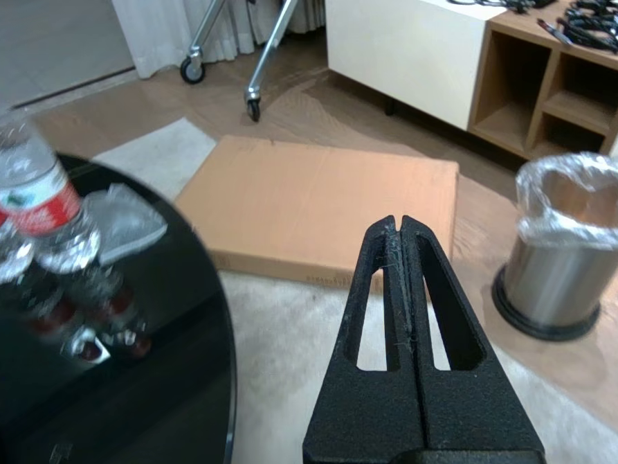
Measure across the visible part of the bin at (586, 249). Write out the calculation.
Physical span: about 37.4 cm
Opposite edges: (566, 340), (607, 155)
Span in the image = sqrt((607 - 566)^2 + (340 - 155)^2) = 189 px
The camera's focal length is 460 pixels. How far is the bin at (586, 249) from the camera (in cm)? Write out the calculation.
Distance from the camera = focal length * physical span / span in the image = 460 * 37.4 / 189 = 91.0 cm
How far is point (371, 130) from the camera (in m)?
1.568
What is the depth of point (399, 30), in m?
1.303
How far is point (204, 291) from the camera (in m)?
0.471
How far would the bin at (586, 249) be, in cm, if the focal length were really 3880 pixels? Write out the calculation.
Distance from the camera = focal length * physical span / span in the image = 3880 * 37.4 / 189 = 767.8 cm
